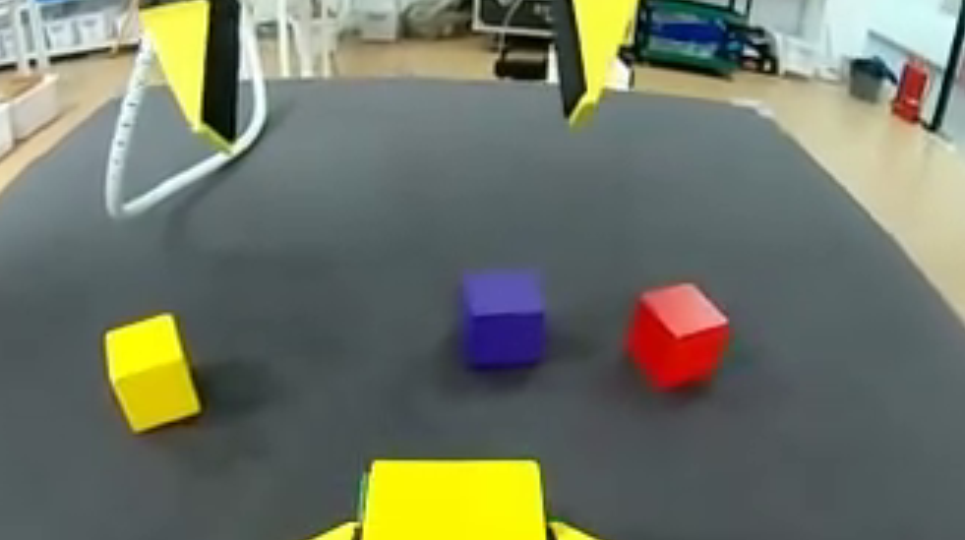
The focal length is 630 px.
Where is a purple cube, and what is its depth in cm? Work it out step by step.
Pixel: (500, 299)
Edges: (504, 272), (504, 367)
Span in the image = 367 - 272 = 95 px
True span ≈ 4.0 cm
Distance = focal length · true span / span in the image = 630 · 4.0 / 95 = 26.5 cm
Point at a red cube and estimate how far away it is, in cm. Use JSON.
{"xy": [677, 334], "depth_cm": 24.1}
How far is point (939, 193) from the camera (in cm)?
246.2
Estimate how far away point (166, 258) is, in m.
0.317
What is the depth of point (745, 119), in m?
0.550
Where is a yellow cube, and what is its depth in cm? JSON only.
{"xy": [452, 535], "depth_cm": 10.4}
